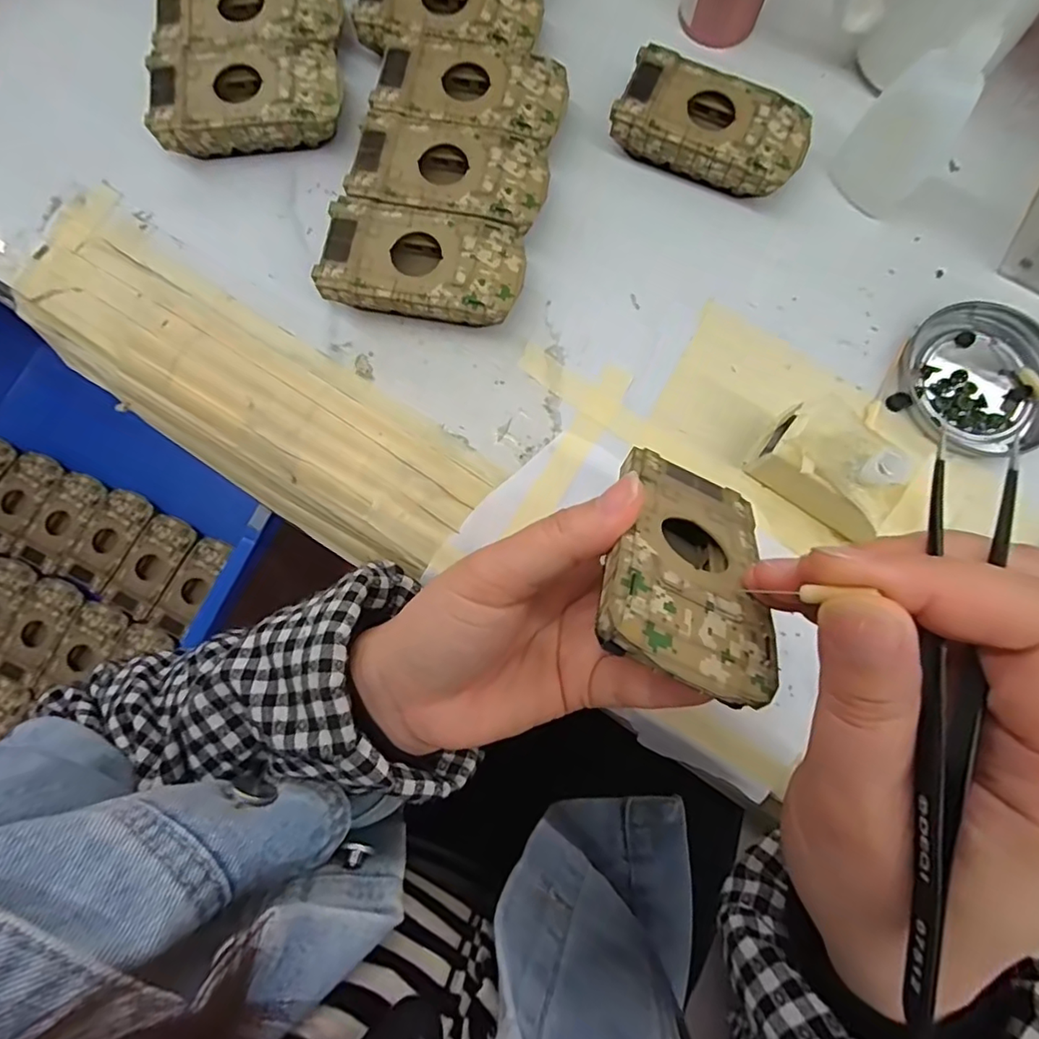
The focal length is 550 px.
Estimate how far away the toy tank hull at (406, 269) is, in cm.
27.9
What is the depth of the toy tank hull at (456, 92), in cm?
29.4
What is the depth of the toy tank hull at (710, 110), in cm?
29.3
